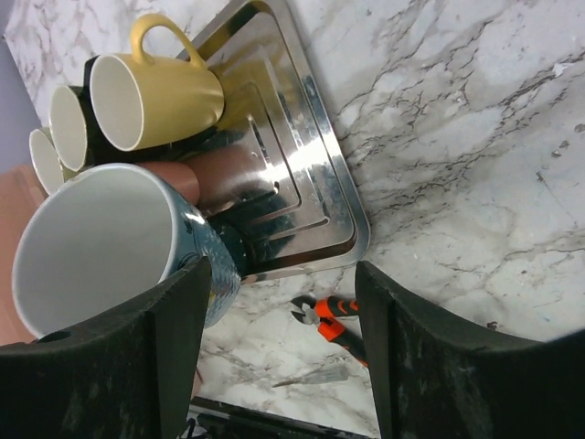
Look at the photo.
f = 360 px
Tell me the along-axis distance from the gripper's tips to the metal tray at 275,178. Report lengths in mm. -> 186 mm along the approach axis.
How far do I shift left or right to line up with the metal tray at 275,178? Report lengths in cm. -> From here, 1.3 cm left.
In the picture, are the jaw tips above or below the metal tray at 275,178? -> The jaw tips appear below the metal tray at 275,178 in the picture.
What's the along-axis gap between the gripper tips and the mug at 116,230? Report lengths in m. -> Roughly 0.048 m.
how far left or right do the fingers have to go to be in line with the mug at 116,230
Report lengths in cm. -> Roughly 9.7 cm left for the mug at 116,230.
